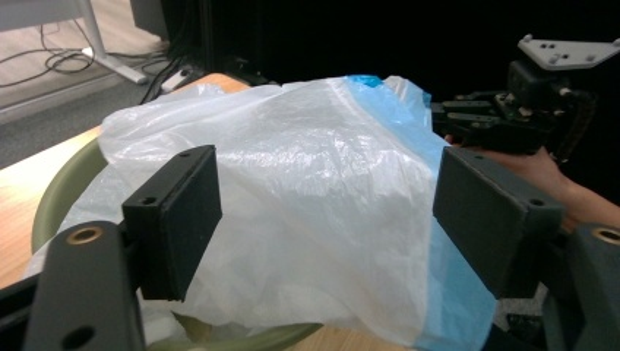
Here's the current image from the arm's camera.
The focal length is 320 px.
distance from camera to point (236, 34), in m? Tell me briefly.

Roughly 1.65 m from the viewpoint.

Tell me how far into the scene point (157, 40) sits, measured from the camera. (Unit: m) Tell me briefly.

The depth is 2.14 m.

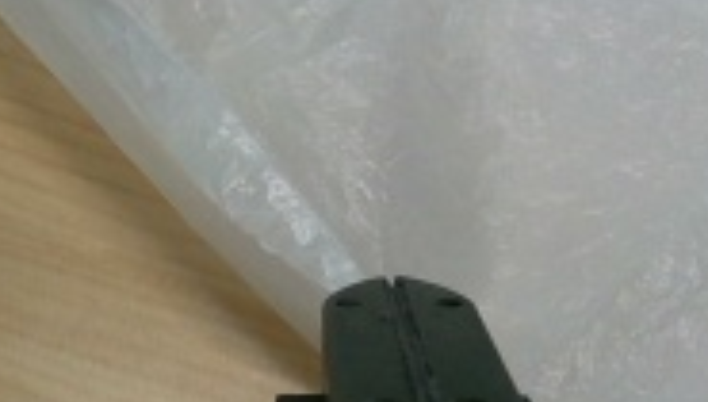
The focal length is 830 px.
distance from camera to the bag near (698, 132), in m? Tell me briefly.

Roughly 0.17 m from the viewpoint.

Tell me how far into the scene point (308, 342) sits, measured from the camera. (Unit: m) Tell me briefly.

The depth is 0.11 m.

